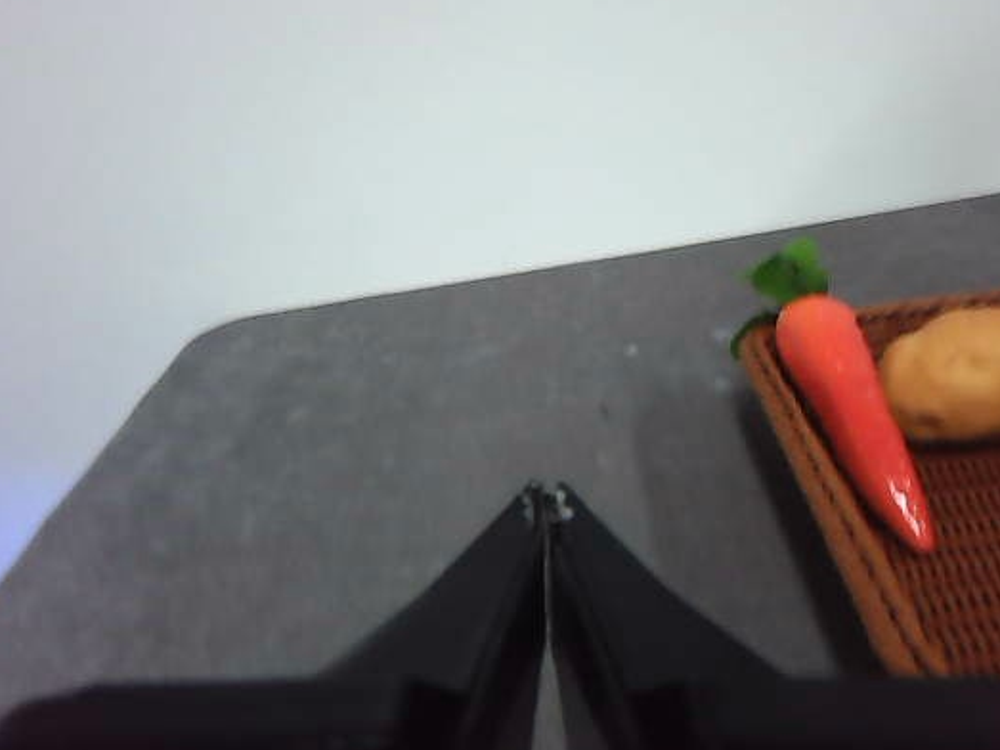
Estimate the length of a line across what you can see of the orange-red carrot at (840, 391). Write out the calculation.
Real size: about 12.7 cm
Edges: (802, 296), (899, 538)
Size in the image = sqrt((899 - 802)^2 + (538 - 296)^2) = 261 px
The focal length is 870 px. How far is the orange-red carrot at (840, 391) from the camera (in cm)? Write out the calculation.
Depth = focal length * real size / size in the image = 870 * 12.7 / 261 = 42.3 cm
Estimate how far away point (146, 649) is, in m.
0.391
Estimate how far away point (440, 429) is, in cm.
53.1
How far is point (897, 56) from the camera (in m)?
0.704
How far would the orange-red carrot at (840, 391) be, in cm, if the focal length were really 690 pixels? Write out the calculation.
Depth = focal length * real size / size in the image = 690 * 12.7 / 261 = 33.6 cm
